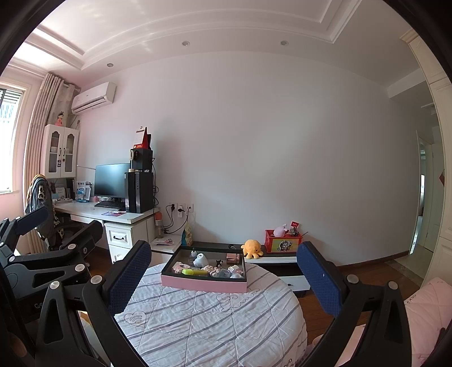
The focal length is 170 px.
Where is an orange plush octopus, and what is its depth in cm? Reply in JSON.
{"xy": [252, 248], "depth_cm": 138.0}
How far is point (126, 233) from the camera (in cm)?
119.8
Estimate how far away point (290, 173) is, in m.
1.599
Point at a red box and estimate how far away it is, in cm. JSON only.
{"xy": [282, 244], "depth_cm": 143.9}
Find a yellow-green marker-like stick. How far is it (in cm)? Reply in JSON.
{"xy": [195, 272], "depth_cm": 52.1}
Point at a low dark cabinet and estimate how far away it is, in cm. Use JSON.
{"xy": [271, 258], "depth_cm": 135.0}
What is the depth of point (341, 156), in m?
1.538
